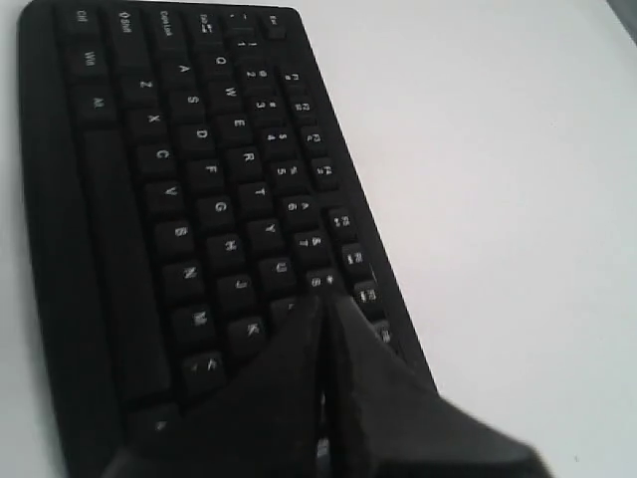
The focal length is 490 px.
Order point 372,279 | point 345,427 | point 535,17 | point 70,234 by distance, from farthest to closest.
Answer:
point 535,17 > point 372,279 > point 70,234 > point 345,427

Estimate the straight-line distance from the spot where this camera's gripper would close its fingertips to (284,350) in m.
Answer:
0.04

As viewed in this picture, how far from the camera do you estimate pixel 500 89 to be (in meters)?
0.35

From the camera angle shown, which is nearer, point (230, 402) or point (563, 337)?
point (230, 402)

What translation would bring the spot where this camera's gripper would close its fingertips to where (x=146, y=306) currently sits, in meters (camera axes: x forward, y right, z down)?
(0.065, -0.066, -0.001)

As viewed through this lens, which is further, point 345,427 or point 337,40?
point 337,40

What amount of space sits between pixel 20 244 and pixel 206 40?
0.419 feet

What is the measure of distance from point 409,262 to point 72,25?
0.20 metres

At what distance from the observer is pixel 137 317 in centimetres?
18.3

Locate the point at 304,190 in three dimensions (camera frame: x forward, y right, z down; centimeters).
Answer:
(23.2, -0.6, -1.3)

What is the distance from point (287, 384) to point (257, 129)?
17.7cm

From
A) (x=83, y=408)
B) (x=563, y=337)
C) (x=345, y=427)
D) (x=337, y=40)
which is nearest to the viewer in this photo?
(x=345, y=427)

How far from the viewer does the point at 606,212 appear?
13.42 inches

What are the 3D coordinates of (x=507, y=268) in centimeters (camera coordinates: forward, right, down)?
(28.6, 11.0, 2.9)

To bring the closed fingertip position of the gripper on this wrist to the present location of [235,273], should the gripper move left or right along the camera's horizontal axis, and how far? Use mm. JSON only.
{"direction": "left", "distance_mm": 36}

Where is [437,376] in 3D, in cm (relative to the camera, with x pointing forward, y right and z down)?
(24.1, 5.8, 7.7)

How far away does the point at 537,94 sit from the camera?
36.8cm

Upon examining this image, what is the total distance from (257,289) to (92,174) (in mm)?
81

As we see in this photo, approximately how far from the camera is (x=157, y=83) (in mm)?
231

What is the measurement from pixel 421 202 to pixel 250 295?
0.412 ft

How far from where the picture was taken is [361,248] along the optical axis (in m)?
0.23

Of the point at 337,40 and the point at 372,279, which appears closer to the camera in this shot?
the point at 372,279

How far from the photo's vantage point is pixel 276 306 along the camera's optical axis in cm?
20.2

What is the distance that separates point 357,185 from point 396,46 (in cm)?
13.4

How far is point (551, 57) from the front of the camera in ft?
1.30

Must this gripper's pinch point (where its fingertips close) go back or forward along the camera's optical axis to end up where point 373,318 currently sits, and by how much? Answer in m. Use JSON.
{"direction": "forward", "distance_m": 0.094}

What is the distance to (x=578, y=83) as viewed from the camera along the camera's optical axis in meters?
0.39
